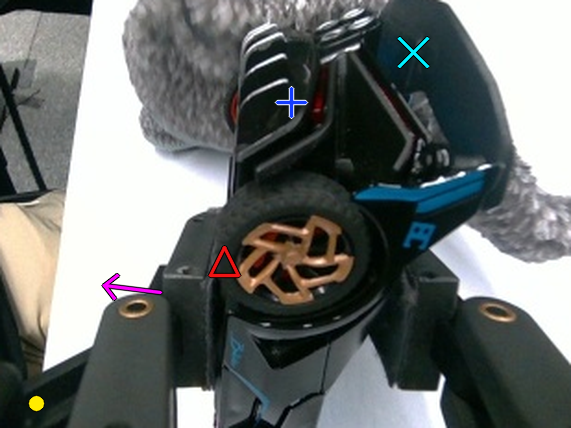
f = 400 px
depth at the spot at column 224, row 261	7 centimeters
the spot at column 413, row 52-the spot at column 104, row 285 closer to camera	The spot at column 413, row 52
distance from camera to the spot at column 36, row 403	6 centimeters
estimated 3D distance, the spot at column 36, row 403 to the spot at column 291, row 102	7 centimeters
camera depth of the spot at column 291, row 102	7 centimeters
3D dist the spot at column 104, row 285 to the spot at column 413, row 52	17 centimeters
